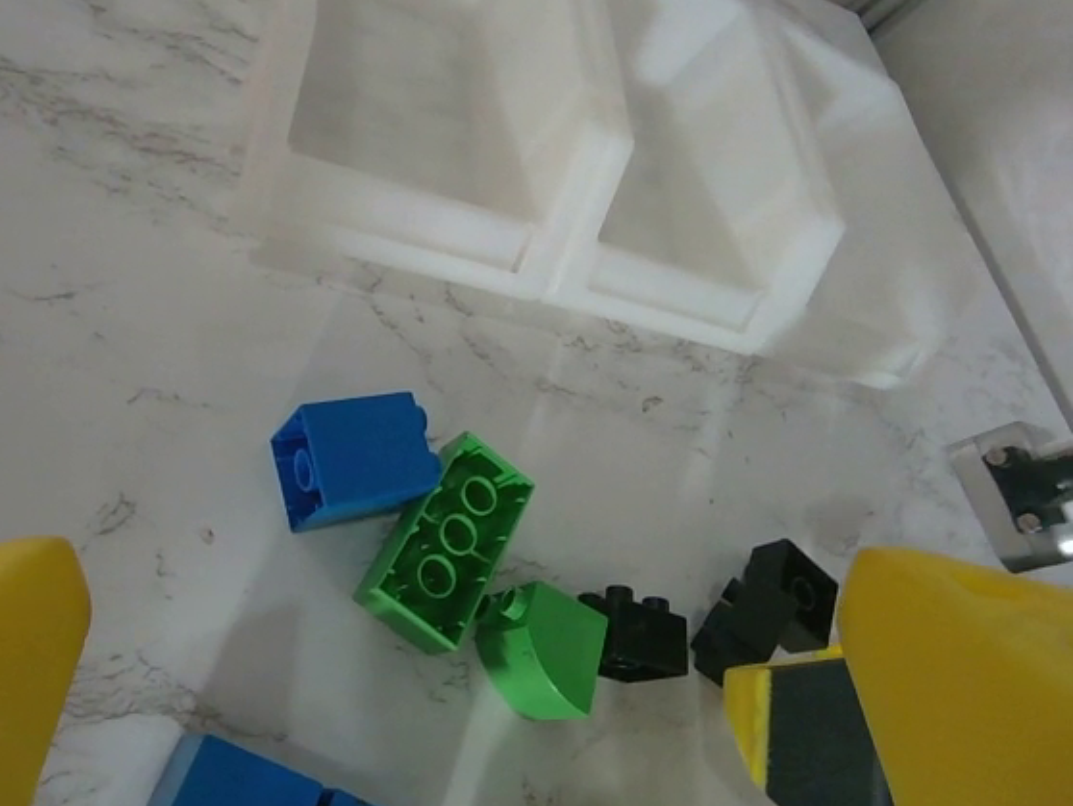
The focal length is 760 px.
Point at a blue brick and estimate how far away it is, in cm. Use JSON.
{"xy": [352, 456], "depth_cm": 22.2}
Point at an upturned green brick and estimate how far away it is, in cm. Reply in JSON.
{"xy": [449, 543], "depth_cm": 24.7}
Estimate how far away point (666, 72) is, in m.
0.421
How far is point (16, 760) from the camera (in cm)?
8.0
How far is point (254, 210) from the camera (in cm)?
24.4
